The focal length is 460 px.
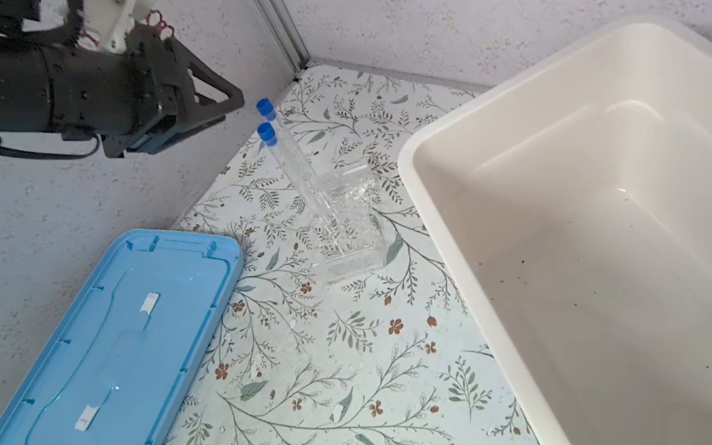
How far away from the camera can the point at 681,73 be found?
32.6 centimetres

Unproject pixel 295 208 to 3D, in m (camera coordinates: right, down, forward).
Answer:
(-0.077, -0.017, 0.630)

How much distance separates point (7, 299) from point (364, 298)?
0.484 meters

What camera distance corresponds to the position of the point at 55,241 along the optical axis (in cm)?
66.7

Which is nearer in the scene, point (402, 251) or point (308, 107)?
point (402, 251)

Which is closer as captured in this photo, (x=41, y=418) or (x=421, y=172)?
(x=421, y=172)

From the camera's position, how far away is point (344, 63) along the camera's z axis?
2.554ft

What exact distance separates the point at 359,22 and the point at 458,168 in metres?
0.426

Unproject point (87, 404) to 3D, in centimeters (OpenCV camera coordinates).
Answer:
(-31.4, 20.3, 57.0)

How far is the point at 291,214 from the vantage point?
0.626 m

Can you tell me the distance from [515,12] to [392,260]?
1.034 feet

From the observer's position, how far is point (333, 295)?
527 millimetres

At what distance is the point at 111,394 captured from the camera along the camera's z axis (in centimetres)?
56.5

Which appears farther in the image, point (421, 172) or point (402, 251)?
point (402, 251)

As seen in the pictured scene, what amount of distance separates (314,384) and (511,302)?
21.6 cm

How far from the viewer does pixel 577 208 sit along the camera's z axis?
457 mm

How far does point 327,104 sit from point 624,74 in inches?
17.88

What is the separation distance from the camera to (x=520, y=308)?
1.406 ft

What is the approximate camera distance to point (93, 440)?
0.538 m

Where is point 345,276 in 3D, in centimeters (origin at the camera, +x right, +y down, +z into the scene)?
(-0.8, 6.0, 53.5)

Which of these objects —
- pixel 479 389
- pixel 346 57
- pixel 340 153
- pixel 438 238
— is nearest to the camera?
pixel 438 238

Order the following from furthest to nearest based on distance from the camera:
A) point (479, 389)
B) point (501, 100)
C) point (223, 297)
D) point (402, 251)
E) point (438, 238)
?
point (223, 297), point (402, 251), point (479, 389), point (501, 100), point (438, 238)

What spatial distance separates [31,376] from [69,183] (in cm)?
23.8
